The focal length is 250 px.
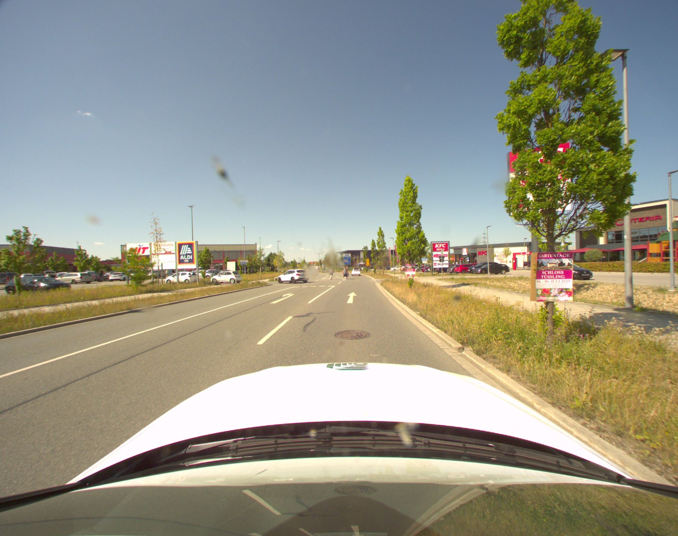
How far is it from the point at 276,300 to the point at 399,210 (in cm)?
905

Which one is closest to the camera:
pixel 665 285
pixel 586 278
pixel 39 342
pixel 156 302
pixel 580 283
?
pixel 39 342

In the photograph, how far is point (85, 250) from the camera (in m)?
42.9

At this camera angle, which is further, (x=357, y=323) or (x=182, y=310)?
(x=182, y=310)

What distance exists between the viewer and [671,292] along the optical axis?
41.0 feet

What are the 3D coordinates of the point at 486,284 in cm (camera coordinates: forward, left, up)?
(1750, -985, -119)

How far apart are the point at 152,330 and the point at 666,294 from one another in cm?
2193

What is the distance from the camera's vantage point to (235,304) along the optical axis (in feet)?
37.9

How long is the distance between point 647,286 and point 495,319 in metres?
17.4

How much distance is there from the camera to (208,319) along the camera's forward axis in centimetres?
811

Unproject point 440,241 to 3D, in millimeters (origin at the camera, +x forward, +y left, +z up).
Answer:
(32916, -12502, 3238)

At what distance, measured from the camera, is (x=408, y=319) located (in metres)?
7.23

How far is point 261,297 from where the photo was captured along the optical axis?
13.9 metres

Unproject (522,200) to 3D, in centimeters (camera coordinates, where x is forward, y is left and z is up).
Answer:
(436, -307, 111)

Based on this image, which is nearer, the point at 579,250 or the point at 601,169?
the point at 601,169

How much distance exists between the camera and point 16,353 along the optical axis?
17.1 ft

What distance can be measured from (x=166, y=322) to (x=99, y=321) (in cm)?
319

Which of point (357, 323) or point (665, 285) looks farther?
point (665, 285)

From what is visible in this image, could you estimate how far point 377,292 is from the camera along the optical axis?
50.8 ft

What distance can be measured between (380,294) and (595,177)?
1077 cm

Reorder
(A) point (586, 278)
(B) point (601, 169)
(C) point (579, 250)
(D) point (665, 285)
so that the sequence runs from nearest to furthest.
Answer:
(B) point (601, 169), (D) point (665, 285), (A) point (586, 278), (C) point (579, 250)

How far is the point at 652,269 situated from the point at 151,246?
165ft

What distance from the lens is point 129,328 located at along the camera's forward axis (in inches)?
283
